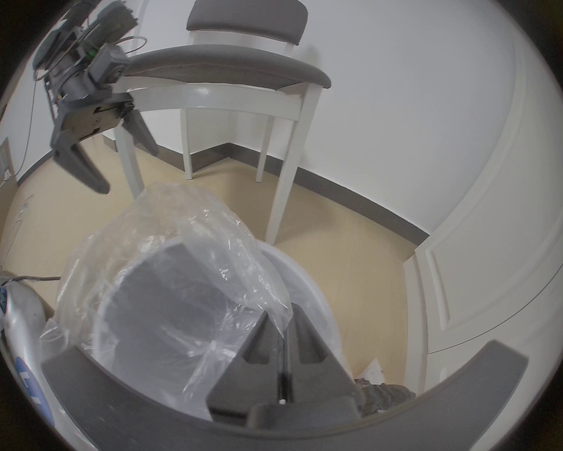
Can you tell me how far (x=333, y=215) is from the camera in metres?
0.665

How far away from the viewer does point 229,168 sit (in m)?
0.757

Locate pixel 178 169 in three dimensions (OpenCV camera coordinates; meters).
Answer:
(-0.530, -0.288, 0.662)

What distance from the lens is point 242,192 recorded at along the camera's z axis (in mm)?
632

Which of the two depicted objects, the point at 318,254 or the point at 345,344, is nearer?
the point at 345,344

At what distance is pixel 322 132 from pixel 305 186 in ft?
0.919

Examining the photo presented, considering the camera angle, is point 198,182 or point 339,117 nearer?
point 339,117

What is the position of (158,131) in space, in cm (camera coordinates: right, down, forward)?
(-66.0, -50.7, 59.2)

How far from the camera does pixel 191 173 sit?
2.020 ft

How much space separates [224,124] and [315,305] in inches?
34.32

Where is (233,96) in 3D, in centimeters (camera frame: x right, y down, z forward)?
(-7.1, -19.2, 17.7)

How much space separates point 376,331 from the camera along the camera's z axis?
0.332 metres

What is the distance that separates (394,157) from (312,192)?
420 millimetres

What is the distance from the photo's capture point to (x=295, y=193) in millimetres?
727

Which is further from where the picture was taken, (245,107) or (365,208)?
(365,208)

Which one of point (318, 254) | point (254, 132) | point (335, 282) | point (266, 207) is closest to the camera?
point (335, 282)

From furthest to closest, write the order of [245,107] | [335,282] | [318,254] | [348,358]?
[318,254] → [335,282] → [348,358] → [245,107]

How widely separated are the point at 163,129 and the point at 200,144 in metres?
0.260

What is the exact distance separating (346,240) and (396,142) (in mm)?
456

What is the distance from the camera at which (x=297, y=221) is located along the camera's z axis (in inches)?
23.02

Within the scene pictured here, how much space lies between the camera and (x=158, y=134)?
600 mm

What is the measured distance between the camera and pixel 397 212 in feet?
2.067

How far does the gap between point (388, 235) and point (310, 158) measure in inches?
21.32
